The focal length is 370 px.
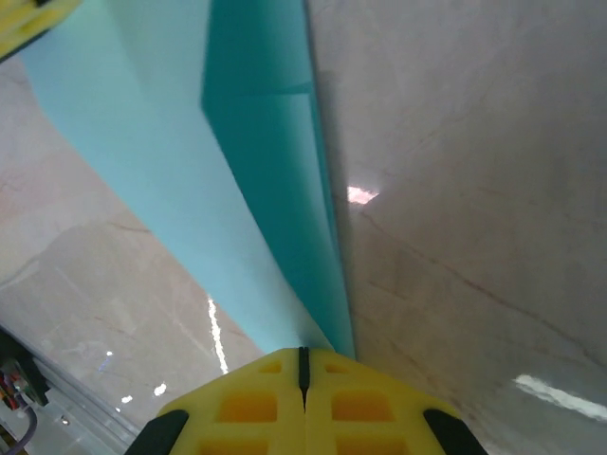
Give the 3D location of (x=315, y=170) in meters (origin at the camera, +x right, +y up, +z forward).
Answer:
(0.003, 0.011, 0.069)

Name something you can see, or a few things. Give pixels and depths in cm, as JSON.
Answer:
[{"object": "paper", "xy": [247, 180], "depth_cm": 7.9}]

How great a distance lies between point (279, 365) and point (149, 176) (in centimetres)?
6.0

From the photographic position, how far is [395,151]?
61 mm

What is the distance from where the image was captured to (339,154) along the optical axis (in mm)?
67

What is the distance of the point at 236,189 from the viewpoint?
0.082m

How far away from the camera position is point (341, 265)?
0.079 meters

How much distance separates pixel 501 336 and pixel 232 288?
0.214 ft

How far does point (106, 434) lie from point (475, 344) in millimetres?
316

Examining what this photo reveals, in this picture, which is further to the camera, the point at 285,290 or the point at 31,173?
the point at 31,173

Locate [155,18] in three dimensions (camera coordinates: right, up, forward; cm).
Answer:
(-2.8, 4.1, 7.3)

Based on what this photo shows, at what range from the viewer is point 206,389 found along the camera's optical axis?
0.229ft

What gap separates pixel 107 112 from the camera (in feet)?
0.316

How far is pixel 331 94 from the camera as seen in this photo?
0.205 feet

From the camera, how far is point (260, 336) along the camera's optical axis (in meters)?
0.107

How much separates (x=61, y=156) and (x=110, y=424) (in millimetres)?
225

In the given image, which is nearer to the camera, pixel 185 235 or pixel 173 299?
pixel 185 235

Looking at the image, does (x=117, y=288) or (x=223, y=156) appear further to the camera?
(x=117, y=288)
